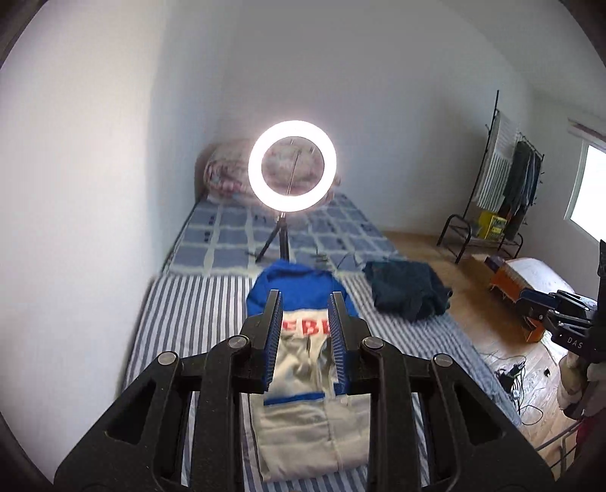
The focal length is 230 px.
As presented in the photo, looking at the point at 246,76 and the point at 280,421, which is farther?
the point at 246,76

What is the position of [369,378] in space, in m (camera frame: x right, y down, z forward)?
(0.021, 0.044, 0.062)

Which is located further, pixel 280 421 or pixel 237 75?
pixel 237 75

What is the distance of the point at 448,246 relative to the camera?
218.1 centimetres

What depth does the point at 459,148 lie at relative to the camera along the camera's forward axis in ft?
6.13

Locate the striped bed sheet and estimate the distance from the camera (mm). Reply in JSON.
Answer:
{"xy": [189, 322], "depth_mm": 511}

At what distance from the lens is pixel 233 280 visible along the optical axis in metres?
0.69

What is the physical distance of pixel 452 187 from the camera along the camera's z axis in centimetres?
210.4

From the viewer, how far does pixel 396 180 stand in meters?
1.96

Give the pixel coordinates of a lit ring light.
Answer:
[291,163]

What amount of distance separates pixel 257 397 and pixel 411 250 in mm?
1895

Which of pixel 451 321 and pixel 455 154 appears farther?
pixel 455 154

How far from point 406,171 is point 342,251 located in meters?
1.39

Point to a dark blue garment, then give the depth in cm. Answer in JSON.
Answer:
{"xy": [409, 290], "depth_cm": 70.8}

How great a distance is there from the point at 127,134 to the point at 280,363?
1.984ft

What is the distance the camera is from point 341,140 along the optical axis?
1704mm

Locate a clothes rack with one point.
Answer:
[503, 182]

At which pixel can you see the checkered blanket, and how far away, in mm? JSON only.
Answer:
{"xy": [227, 235], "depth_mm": 953}

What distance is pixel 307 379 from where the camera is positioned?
1.416 ft

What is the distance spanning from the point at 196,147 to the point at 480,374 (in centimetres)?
148.2

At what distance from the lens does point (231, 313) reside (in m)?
0.57

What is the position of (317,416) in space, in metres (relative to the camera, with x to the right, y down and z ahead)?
(0.030, 0.343, 0.356)
